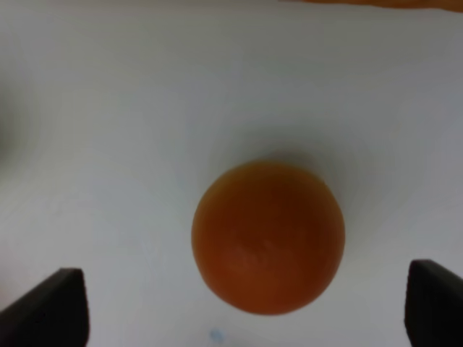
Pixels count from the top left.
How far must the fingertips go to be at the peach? 5.9 cm
